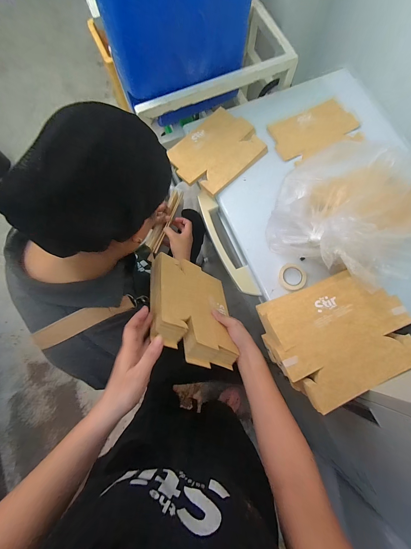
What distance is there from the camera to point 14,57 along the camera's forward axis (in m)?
1.766

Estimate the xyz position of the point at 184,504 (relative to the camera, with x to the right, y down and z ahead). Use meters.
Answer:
(-0.021, 0.227, 0.237)

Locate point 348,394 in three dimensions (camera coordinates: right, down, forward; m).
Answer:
(0.241, 0.202, 0.406)

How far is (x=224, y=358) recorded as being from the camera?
0.443 meters

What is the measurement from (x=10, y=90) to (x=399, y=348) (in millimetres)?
2499

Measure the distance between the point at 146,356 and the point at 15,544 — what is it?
8.90 inches

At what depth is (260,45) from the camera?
751mm

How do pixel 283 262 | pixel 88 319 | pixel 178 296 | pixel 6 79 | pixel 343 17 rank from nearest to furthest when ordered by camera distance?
1. pixel 88 319
2. pixel 178 296
3. pixel 283 262
4. pixel 343 17
5. pixel 6 79

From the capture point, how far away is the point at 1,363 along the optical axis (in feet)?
4.144

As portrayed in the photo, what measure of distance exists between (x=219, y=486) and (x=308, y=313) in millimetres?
288

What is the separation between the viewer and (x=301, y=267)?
55.2 centimetres

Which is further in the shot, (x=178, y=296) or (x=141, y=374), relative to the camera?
(x=178, y=296)

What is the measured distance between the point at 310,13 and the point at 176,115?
20.34 inches

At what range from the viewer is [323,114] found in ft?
2.162

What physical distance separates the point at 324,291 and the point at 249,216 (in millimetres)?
258

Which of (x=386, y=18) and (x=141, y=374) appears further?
(x=386, y=18)

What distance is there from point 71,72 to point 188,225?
1940mm

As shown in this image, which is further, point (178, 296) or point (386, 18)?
point (386, 18)

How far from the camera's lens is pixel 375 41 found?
2.186 ft

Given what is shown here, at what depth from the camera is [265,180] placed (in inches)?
24.09

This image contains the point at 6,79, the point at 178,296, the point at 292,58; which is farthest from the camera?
the point at 6,79

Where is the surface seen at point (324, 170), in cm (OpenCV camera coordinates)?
(23.8, -20.6, 47.8)

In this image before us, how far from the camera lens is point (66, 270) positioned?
356 mm
